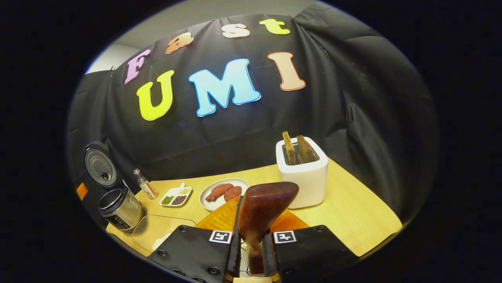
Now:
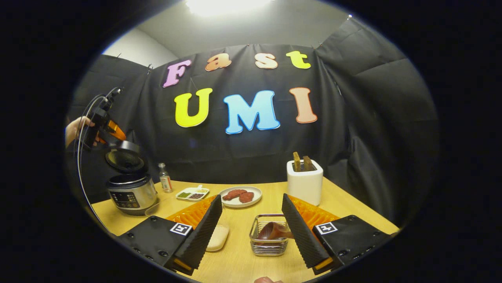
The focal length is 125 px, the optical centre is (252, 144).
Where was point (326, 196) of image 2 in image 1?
[331, 184]
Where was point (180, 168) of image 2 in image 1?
[160, 165]
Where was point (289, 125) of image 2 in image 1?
[272, 94]
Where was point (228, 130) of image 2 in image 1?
[199, 112]
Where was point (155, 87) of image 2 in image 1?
[118, 86]
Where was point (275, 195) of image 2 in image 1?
hidden
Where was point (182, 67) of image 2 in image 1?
[142, 57]
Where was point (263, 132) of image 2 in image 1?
[241, 107]
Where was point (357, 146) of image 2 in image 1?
[355, 114]
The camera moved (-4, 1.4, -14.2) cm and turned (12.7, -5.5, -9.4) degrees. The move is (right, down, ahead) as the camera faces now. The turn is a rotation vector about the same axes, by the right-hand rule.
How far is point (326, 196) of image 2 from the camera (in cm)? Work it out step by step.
Same point in image 1: (331, 184)
Lens distortion: too large to triangulate
Depth: about 41.7 cm
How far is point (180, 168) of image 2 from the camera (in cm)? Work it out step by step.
Same point in image 1: (160, 165)
Lens distortion: too large to triangulate
Depth: about 80.5 cm
